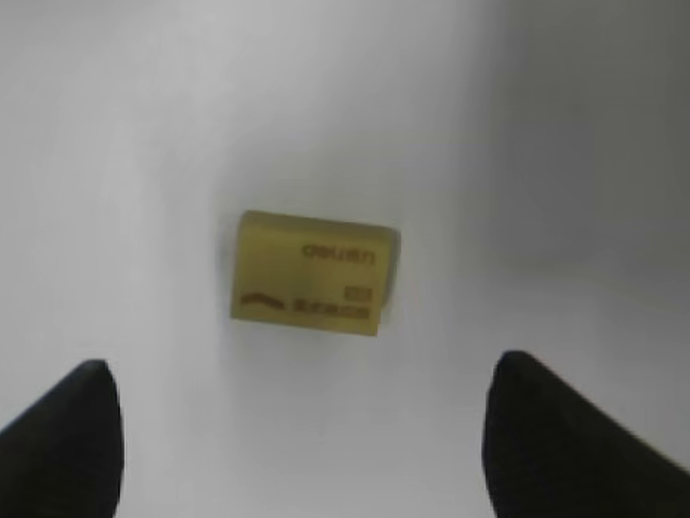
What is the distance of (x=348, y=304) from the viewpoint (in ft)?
0.494

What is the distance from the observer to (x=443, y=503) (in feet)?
0.579

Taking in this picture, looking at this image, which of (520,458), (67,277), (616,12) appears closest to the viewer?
(520,458)

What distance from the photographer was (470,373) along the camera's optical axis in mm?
164

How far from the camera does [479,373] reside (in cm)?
16.4

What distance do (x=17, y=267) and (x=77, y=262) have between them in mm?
14

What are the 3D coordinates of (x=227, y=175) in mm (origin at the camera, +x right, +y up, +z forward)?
(-25, 17, 150)

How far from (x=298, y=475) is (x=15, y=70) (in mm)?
110

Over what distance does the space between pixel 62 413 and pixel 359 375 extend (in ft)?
0.266

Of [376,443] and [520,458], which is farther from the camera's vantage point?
[376,443]

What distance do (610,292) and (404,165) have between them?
0.052 meters

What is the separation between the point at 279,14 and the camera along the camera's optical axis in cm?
13.9

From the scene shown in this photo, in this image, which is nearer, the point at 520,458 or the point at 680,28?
the point at 520,458

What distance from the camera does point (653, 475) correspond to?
8.4cm

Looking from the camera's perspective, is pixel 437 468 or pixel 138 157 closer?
pixel 138 157

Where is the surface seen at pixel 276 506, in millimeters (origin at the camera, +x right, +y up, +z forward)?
(-17, -61, 178)

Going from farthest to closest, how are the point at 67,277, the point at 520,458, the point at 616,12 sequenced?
the point at 67,277
the point at 616,12
the point at 520,458

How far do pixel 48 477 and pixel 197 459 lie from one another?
8.8cm

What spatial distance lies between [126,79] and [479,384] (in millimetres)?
100

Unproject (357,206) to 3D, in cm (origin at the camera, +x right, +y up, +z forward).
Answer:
(0.3, 1.1, 15.2)

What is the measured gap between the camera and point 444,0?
13.8cm

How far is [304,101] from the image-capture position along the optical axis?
145 mm

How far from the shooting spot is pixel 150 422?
17.1cm
